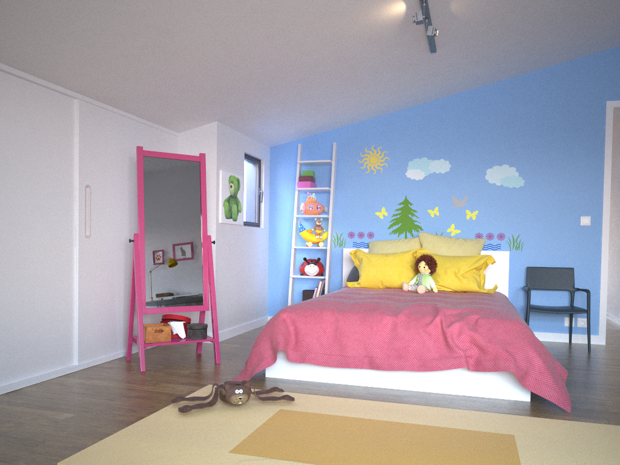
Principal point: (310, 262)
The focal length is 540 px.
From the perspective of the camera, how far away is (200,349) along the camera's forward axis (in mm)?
4043

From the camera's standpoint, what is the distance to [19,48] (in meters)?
2.72

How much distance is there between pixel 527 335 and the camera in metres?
2.94

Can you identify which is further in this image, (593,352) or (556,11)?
(593,352)

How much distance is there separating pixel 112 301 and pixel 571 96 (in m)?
4.21

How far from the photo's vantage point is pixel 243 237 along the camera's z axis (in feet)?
16.4

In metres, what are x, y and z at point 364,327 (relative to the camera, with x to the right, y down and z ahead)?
(0.32, 0.39, 3.17)

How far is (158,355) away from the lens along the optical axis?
156 inches

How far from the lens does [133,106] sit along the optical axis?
3759mm

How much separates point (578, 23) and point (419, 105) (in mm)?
1538

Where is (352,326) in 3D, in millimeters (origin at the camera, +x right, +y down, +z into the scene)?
(251, 382, 3195)

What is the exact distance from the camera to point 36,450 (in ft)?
6.96

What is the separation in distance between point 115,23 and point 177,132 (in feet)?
6.03

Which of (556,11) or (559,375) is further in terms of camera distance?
(556,11)

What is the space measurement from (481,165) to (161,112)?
2.88m

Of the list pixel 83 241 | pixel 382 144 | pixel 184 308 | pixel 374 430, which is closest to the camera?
pixel 374 430

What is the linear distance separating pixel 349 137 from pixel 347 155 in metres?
0.18

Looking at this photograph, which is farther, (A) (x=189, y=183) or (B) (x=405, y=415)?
(A) (x=189, y=183)

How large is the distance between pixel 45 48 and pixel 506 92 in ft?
12.6

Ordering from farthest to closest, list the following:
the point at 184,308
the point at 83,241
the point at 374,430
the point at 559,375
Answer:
the point at 184,308
the point at 83,241
the point at 559,375
the point at 374,430

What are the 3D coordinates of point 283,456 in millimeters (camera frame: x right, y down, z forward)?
(-105, 756, 2081)

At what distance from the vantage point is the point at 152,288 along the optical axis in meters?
3.64

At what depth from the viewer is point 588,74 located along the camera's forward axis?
4.71m
